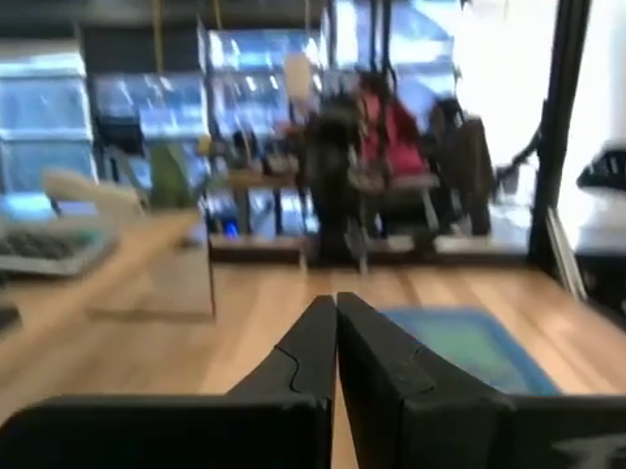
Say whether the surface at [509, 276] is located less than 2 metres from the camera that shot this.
Yep.

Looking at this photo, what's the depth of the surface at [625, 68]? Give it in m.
3.64

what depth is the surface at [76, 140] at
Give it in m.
4.32

